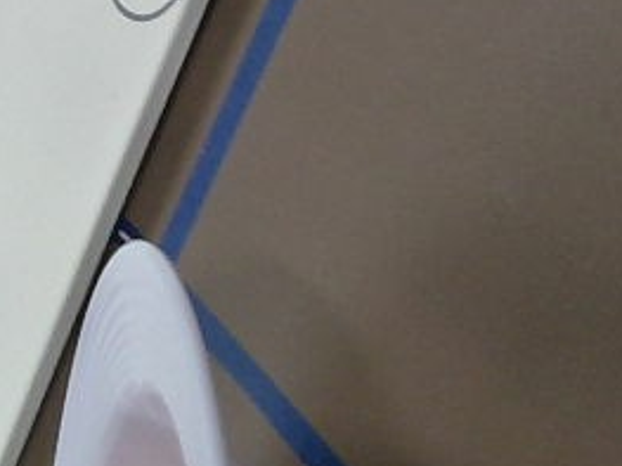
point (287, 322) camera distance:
313 mm
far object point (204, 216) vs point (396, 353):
point (204, 216)
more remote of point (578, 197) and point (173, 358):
point (578, 197)
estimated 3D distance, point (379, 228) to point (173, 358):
103 mm
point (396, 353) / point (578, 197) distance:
63 mm
